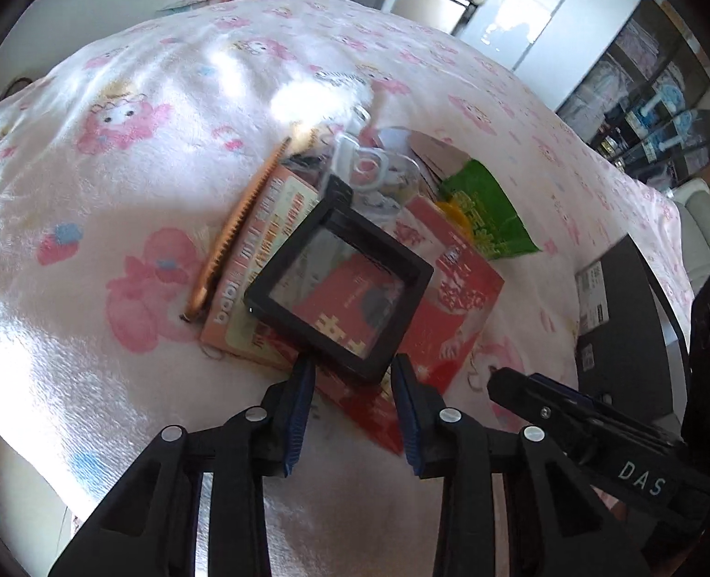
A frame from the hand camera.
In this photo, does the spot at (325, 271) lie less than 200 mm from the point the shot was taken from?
yes

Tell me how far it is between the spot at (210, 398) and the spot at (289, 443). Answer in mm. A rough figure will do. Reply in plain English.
Going straight from the spot at (210, 398) to the spot at (289, 443) covers 38 mm.

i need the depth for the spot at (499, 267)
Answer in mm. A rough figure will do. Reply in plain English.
From the viewpoint of this photo, the spot at (499, 267) is 226 mm away.

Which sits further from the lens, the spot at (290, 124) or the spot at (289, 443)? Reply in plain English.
Depth comparison of the spot at (289, 443) and the spot at (290, 124): the farther is the spot at (290, 124).

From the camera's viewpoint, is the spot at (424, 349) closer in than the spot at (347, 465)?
no

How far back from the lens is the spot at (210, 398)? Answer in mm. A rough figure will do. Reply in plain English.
The spot at (210, 398) has a depth from the camera of 88 mm.

